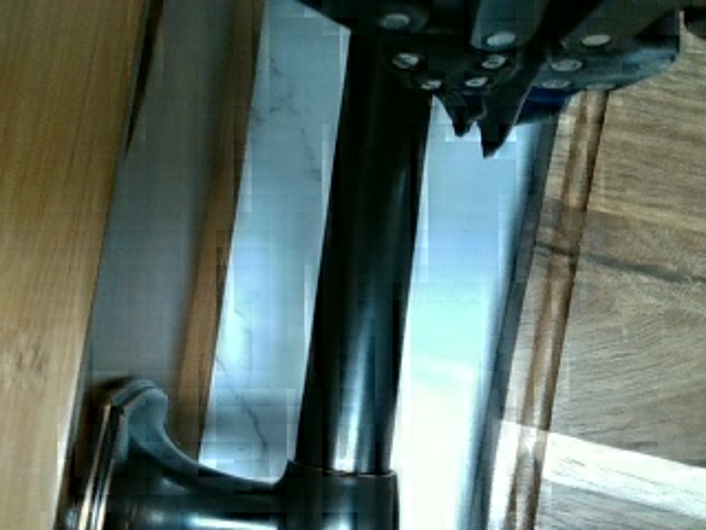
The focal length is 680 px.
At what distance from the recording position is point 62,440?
97 millimetres

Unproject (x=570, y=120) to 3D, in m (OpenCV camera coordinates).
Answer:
(0.070, -0.047, 0.222)

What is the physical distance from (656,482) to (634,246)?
70mm

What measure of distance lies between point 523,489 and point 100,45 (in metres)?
0.167

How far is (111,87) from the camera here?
10.2cm

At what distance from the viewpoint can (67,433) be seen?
9.7 cm

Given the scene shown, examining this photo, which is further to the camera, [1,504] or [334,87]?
[334,87]

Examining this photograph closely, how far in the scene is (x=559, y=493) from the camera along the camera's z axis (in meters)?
0.203

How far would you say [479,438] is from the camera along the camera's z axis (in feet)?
0.680

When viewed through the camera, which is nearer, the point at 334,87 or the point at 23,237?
the point at 23,237

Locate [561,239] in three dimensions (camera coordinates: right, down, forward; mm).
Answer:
(65, -8, 213)

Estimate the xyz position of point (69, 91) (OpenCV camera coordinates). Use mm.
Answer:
(-43, -26, 102)

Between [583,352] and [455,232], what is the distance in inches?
2.07

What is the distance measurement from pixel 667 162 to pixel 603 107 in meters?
0.027

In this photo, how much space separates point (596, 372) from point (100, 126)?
0.526ft

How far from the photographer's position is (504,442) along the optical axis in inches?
8.12

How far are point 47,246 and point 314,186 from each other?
0.126 m

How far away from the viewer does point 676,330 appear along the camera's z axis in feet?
0.678

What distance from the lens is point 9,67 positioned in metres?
0.102

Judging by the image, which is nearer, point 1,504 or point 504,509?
point 1,504

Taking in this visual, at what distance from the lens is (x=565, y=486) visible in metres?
0.203
